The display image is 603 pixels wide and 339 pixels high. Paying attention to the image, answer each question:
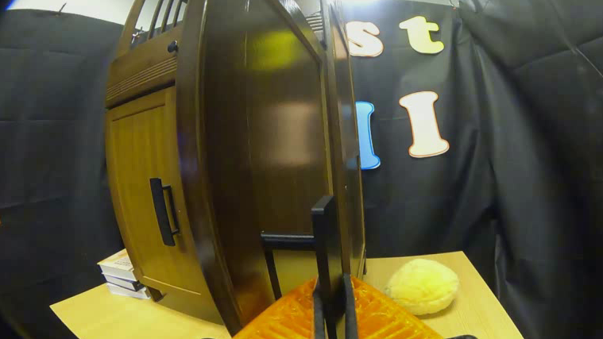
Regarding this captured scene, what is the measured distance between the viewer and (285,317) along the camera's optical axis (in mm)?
96

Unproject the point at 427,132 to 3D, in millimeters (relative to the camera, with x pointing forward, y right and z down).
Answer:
(902, 492, -165)

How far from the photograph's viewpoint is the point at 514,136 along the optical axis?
2.100 feet

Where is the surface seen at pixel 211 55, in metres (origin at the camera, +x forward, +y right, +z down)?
(0.113, -0.048, -0.065)

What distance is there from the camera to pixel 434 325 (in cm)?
39.6

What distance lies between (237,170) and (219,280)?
68 millimetres

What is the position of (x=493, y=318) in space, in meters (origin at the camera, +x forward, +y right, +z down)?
(0.336, 0.396, 0.369)

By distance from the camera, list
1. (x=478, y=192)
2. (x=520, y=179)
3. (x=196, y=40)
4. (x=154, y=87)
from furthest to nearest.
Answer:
(x=478, y=192), (x=520, y=179), (x=154, y=87), (x=196, y=40)

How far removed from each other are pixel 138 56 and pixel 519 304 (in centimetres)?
138.6

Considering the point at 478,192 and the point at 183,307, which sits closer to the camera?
the point at 183,307

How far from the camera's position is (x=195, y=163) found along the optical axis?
11.1 centimetres

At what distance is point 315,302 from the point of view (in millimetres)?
108

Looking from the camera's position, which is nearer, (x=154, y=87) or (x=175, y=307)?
(x=154, y=87)

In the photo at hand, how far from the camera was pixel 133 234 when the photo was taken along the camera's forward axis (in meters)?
0.507

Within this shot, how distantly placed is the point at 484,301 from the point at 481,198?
55.0cm

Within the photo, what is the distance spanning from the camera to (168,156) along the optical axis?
439 mm

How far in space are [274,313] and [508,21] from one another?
108.6cm

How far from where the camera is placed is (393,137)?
3.070 ft

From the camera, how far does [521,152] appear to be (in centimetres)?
61.0

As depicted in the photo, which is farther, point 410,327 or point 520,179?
point 520,179

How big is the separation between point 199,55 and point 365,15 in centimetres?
123.7

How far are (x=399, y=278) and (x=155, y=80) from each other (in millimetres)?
715

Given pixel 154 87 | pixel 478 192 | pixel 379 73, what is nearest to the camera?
pixel 154 87
